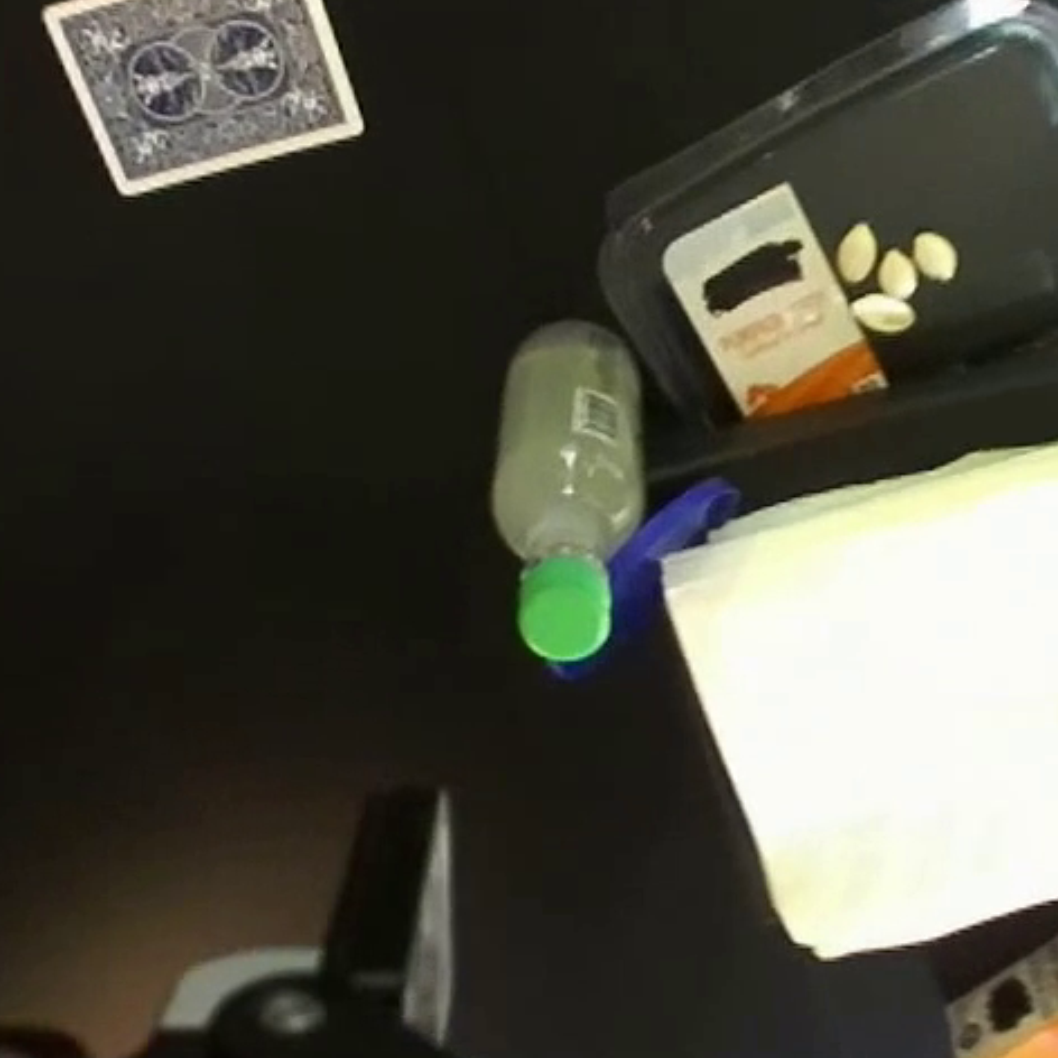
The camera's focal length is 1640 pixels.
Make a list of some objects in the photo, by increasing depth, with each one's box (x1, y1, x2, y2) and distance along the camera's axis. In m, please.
1. bottle with green cap: [491, 321, 643, 663], 0.485 m
2. blue plastic object: [549, 477, 740, 679], 0.540 m

